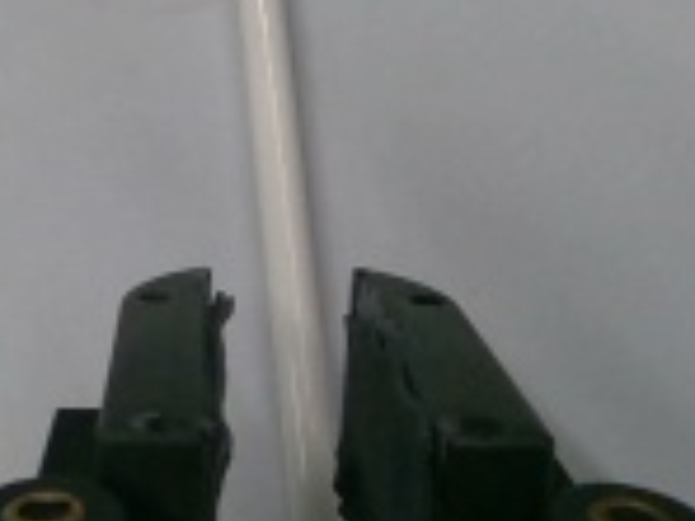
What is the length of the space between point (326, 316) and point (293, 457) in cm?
2.3

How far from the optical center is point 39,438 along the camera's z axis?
0.126 meters

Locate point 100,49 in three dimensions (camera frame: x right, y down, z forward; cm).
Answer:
(-3.9, -3.3, 15.6)

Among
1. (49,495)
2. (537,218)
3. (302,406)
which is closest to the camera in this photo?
(49,495)

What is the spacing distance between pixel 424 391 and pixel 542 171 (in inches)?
2.90

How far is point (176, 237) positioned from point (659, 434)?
0.217ft

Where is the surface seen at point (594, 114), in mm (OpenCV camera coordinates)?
(34, -20, 151)

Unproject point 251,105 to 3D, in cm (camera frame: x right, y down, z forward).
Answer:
(-1.5, -2.3, 15.1)

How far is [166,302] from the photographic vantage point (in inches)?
3.59

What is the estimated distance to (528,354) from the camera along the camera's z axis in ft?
0.438

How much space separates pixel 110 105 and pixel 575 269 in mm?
70

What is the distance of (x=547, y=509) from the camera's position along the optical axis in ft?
0.239

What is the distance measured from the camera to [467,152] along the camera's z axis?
0.148 metres

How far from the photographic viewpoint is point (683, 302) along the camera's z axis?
0.450 ft

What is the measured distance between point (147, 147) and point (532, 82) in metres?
0.056

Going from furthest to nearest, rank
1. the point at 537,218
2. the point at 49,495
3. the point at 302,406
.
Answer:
the point at 537,218
the point at 302,406
the point at 49,495

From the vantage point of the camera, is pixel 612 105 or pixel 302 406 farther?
pixel 612 105

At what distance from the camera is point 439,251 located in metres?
0.140

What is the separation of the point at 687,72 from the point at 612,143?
0.017 metres

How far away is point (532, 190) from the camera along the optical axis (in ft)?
0.476

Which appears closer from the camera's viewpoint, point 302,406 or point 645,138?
point 302,406

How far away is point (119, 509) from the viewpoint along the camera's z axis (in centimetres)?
6.7

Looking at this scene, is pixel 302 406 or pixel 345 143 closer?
pixel 302 406
